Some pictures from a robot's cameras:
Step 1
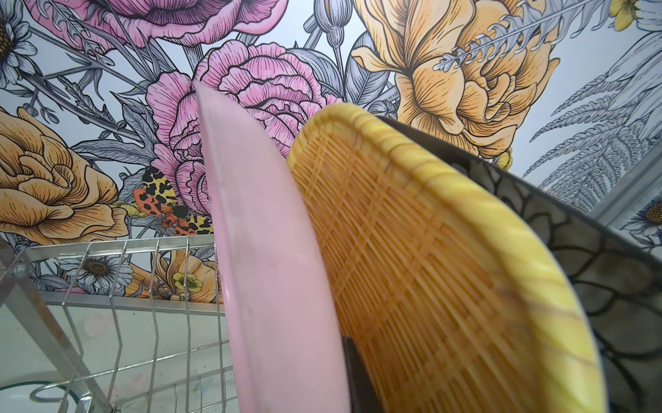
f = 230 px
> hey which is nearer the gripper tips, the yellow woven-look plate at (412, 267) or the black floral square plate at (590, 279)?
The yellow woven-look plate
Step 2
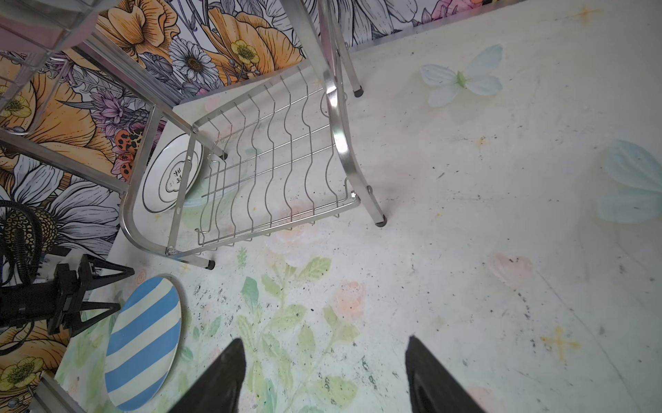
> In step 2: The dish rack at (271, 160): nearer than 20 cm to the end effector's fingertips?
No
